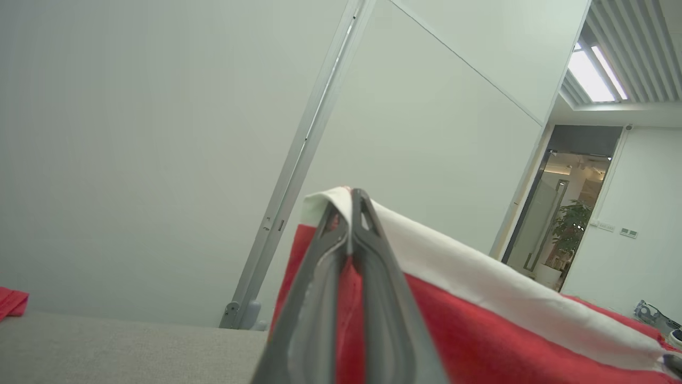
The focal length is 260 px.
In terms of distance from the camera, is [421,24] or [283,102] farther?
[421,24]

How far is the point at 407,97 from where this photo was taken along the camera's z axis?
2.908 feet

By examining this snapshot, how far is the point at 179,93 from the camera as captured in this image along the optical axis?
596 mm

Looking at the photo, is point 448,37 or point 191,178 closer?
point 191,178

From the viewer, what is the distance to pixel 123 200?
1.948 feet

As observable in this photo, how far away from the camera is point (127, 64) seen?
54.2 centimetres

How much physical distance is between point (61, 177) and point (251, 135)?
1.367ft

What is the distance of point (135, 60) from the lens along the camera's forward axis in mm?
546

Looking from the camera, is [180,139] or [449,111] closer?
[180,139]

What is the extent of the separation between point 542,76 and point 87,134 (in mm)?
1706

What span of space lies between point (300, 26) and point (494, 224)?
1.193 meters

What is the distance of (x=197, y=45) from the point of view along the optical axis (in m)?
0.588

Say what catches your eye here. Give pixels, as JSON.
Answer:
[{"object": "white band", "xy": [479, 272]}]

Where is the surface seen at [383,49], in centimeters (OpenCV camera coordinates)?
(13.8, -42.3, 81.4)

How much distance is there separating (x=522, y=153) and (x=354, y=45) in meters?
1.002

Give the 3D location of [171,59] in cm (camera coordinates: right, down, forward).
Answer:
(-37.9, -28.1, 57.3)

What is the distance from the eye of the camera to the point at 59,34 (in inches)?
18.97

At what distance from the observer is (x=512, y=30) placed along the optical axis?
105.8cm
